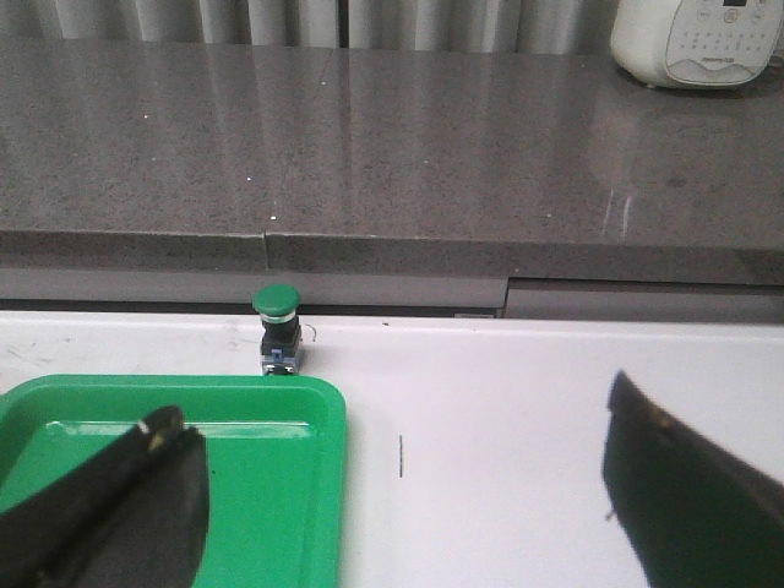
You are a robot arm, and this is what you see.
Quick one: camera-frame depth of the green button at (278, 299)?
~48.9 centimeters
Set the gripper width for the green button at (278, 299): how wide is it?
~3.7 centimeters
